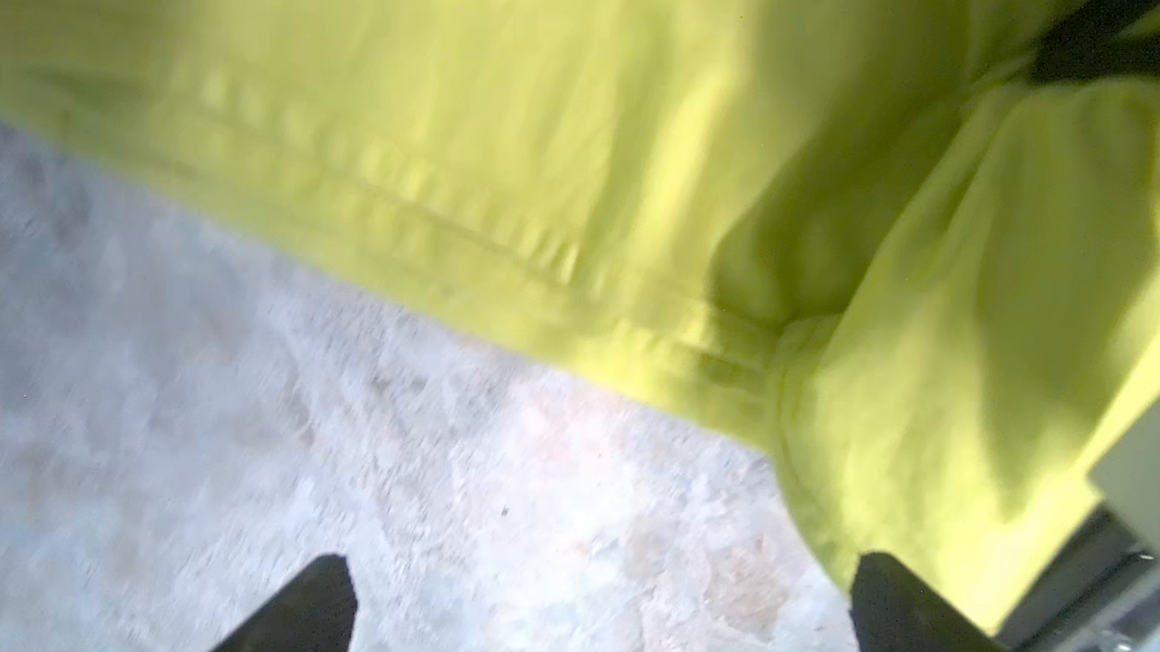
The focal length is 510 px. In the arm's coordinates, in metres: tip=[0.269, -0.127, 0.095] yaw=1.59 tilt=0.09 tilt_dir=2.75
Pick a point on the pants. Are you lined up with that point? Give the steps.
Pants: pixel (512, 94)
Going straight down, the gripper lands at: (593, 346)
Offset right in the image ≈ -0.022 m
Offset up in the image ≈ 0.074 m
Image right, in the arm's axes = (cos(yaw), sin(yaw)) = (cos(1.59), sin(1.59)) = (-0.019, 1.000)
Image up, in the arm's axes = (-sin(yaw), cos(yaw)) = (-1.000, -0.019)
Move = offset right · image right + offset up · image up = -0.022 · (-0.019, 1.000) + 0.074 · (-1.000, -0.019) = (-0.074, -0.023) m
Target = tip + move = (0.269, -0.127) + (-0.074, -0.023) = (0.195, -0.150) m
Length of the move = √((-0.074)² + (-0.023)²) = 0.077 m
Lined up (within 0.02 m)? 0.077 ≥ 0.02, so no
